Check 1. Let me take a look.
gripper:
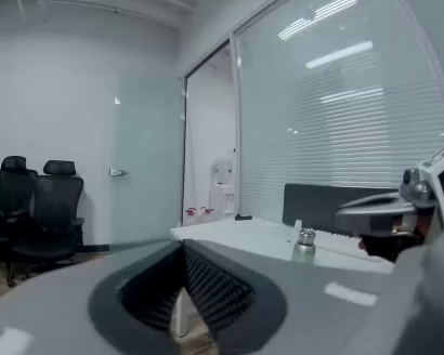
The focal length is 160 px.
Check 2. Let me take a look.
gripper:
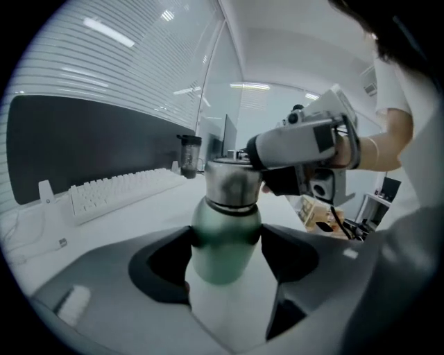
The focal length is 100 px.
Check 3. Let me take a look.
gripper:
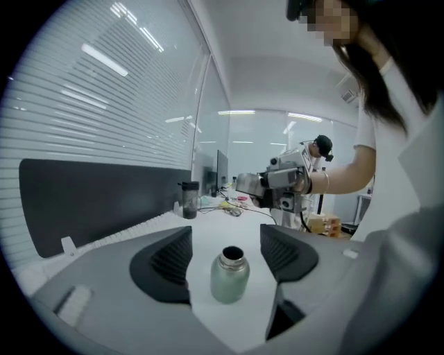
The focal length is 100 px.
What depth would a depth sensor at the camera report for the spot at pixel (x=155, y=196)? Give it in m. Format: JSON {"answer_m": 0.42}
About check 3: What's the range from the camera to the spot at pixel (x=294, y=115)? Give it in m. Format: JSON {"answer_m": 1.68}
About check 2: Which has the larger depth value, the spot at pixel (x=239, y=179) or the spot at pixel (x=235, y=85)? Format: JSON {"answer": "spot at pixel (x=235, y=85)"}
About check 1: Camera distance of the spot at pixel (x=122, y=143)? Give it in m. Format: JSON {"answer_m": 1.52}
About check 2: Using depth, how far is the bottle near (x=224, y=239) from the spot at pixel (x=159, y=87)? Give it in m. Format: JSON {"answer_m": 0.58}
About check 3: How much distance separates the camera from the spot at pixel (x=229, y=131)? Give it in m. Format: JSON {"answer_m": 1.94}
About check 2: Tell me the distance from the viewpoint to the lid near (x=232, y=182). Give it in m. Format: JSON {"answer_m": 0.08}
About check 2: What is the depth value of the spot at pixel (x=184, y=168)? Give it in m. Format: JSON {"answer_m": 0.45}
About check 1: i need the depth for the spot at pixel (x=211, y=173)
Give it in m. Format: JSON {"answer_m": 2.46}
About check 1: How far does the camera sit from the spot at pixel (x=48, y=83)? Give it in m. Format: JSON {"answer_m": 0.91}
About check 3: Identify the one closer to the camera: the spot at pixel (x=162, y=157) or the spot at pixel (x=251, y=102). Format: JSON {"answer": "spot at pixel (x=162, y=157)"}
